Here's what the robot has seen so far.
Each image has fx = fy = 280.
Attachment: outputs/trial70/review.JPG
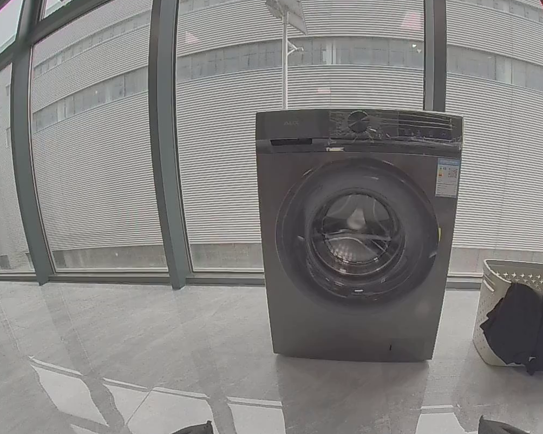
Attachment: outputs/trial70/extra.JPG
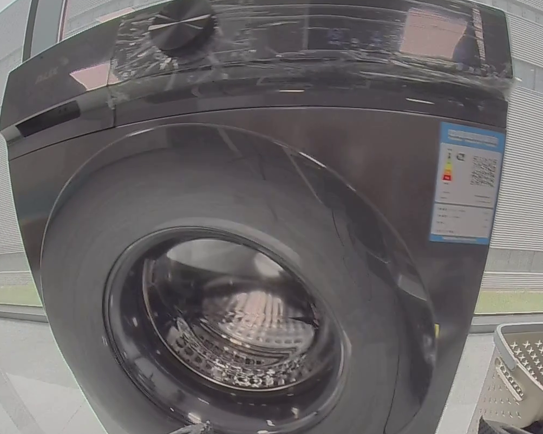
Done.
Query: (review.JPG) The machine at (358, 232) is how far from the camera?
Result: 0.799 meters
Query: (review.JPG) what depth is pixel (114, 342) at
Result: 1.168 meters
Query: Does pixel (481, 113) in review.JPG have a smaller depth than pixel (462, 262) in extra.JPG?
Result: no
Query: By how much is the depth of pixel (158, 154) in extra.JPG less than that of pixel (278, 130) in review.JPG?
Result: 0.565 meters
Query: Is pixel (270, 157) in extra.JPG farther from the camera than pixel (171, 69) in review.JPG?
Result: no
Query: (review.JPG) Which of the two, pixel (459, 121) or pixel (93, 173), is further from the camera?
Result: pixel (93, 173)
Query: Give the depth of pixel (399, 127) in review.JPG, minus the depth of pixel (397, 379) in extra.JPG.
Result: 0.479 meters
